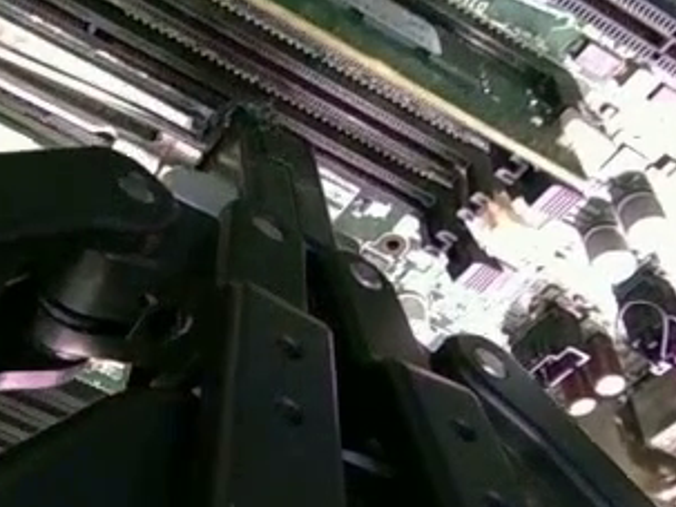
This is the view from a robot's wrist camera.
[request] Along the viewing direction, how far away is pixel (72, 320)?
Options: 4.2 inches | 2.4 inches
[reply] 4.2 inches
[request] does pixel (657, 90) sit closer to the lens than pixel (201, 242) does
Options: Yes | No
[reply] No
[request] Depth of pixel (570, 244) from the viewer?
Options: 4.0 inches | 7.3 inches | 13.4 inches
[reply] 7.3 inches
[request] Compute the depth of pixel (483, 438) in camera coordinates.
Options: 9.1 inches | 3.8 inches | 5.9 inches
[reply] 3.8 inches
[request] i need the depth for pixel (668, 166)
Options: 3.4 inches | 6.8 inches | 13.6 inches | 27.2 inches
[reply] 6.8 inches
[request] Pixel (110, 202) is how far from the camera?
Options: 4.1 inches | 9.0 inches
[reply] 4.1 inches
